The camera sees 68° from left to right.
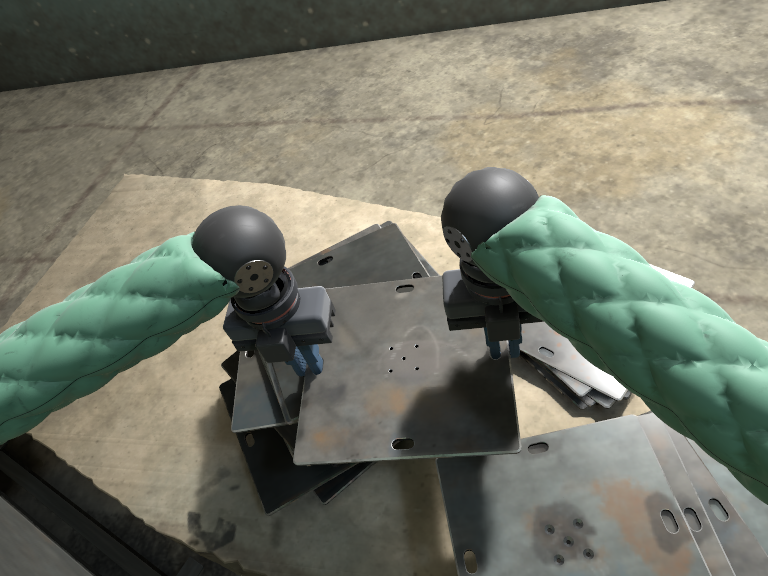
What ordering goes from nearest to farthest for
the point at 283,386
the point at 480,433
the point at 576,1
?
the point at 480,433 < the point at 283,386 < the point at 576,1

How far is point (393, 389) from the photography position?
66.4 centimetres

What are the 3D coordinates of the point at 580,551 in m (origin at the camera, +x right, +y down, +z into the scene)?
(0.210, 0.281, 0.608)

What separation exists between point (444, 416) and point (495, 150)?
1.00 meters

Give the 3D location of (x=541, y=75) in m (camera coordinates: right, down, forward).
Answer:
(0.450, -0.608, 1.629)

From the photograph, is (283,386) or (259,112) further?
(259,112)

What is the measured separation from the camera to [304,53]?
2.01 meters

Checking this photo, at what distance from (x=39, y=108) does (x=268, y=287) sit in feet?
7.11

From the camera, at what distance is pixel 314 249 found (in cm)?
117.1

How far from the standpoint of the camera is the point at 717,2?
1.66m

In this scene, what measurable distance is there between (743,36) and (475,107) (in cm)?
73.8

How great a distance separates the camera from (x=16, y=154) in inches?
79.21

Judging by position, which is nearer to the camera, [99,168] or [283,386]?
[283,386]

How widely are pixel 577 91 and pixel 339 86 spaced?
733 mm

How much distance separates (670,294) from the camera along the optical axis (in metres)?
0.39

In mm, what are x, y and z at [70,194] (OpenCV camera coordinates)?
(-978, -292, 1776)

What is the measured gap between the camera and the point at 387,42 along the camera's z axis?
6.351 feet

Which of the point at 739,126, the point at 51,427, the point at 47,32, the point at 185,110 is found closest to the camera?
the point at 51,427

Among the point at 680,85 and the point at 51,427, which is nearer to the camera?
the point at 51,427

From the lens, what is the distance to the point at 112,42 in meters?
2.11

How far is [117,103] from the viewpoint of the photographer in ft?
6.84

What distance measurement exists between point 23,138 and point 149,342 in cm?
200.5

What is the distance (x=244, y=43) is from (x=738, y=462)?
2.08 metres
